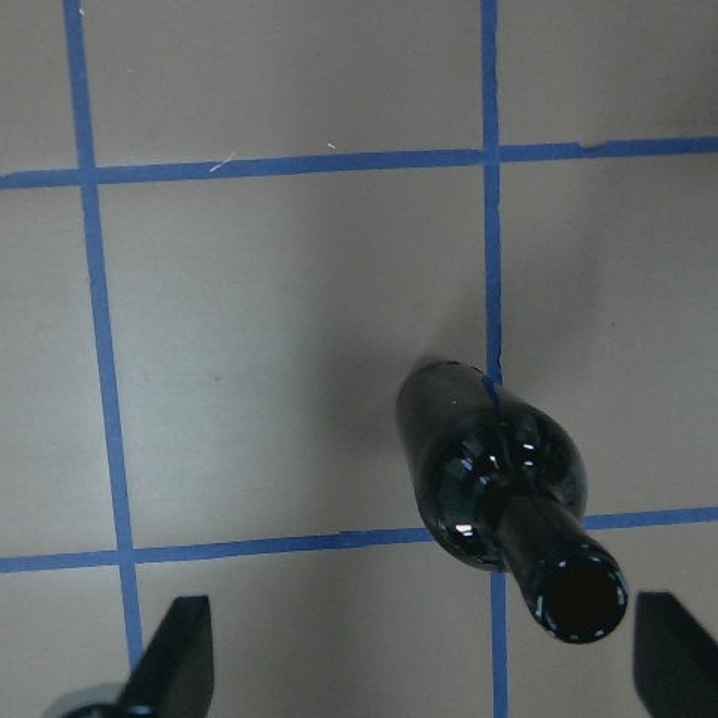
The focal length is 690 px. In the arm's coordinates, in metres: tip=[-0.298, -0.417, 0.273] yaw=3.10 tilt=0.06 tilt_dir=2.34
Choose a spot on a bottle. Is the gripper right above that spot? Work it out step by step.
Bottle: at (498, 474)
Spot straight below the gripper: (366, 388)
Gap right in the image ≈ 0.044 m
Gap up in the image ≈ -0.003 m
Image right, in the arm's axes = (cos(yaw), sin(yaw)) = (cos(3.10), sin(3.10)) = (-0.999, 0.042)
Image up, in the arm's axes = (-sin(yaw), cos(yaw)) = (-0.042, -0.999)
Move = gap right * image right + gap up * image up = 0.044 * (-0.999, 0.042) + (-0.003) * (-0.042, -0.999) = (-0.044, 0.005) m
Target = tip + move = (-0.298, -0.417) + (-0.044, 0.005) = (-0.342, -0.412) m
Distance to move = sqrt((-0.044)^2 + 0.005^2) = 0.044 m
Lined up (within 0.02 m)? 0.044 >= 0.02, so no
